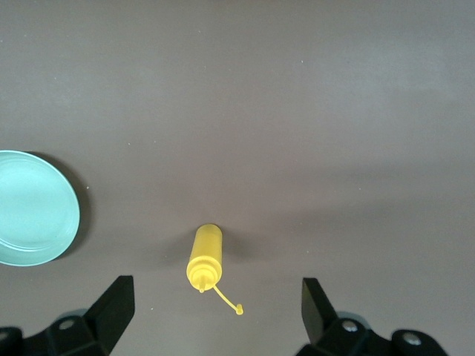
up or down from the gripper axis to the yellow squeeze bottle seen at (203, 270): down
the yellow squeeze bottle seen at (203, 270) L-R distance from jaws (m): 0.03 to the left
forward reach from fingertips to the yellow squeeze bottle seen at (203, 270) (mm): 200
